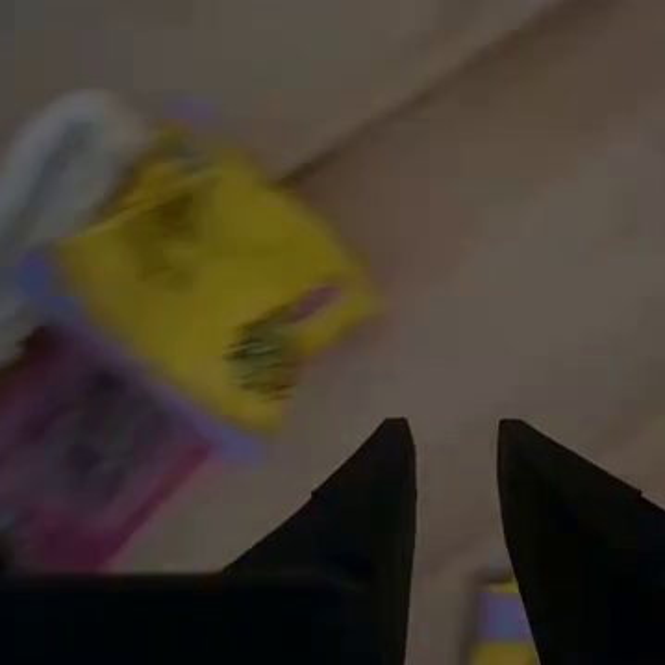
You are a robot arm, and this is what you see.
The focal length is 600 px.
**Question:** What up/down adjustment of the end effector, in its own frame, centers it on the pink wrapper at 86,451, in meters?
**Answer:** You'd move 0.034 meters down.

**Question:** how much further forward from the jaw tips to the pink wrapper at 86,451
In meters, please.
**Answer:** Something like 0.054 meters.

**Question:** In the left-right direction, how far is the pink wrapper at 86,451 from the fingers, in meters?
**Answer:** My estimate is 0.102 meters left.

